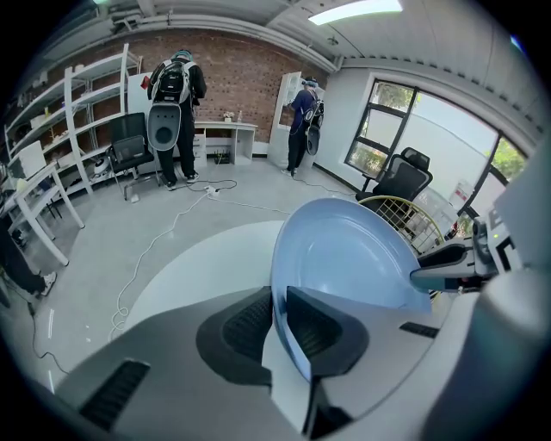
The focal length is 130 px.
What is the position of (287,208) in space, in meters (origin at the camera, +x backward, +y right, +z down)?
(-1.494, 0.110, -0.174)

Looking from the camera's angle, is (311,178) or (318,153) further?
(318,153)

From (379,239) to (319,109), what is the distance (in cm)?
218.3

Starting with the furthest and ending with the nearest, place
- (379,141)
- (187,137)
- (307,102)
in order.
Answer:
(379,141)
(307,102)
(187,137)

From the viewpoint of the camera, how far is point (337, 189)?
2344mm

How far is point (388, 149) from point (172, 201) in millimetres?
3599

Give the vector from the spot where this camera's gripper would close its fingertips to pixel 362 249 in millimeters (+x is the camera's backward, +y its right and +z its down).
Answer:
(-57, 113, -15)

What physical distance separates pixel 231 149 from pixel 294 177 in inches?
51.74

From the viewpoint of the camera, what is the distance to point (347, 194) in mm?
2295

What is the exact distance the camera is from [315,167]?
125.14 inches

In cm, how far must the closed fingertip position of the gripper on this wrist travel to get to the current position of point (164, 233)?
120.0

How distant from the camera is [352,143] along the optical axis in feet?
7.962

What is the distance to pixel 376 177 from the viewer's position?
2254 mm

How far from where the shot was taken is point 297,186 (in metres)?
1.997

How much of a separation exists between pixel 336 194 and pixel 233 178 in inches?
67.25

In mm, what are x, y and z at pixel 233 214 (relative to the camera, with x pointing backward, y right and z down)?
(-1217, -422, -79)

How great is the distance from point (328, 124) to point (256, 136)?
1697 mm

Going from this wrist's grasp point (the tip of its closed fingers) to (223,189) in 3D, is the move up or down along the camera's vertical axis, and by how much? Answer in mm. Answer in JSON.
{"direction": "up", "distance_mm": 475}

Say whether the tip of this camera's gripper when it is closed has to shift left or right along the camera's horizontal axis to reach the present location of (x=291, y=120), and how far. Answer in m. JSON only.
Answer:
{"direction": "right", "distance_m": 0.290}

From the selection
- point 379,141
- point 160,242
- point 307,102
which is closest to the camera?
point 160,242

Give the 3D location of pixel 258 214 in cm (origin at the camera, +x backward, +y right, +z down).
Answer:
(-129.2, -18.9, -8.2)

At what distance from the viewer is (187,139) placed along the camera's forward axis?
3.683ft

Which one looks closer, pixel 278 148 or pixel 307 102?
pixel 307 102

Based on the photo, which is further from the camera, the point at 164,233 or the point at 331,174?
the point at 331,174

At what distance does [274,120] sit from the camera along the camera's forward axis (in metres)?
2.305

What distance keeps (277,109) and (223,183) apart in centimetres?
197.1

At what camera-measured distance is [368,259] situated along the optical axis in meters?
0.163
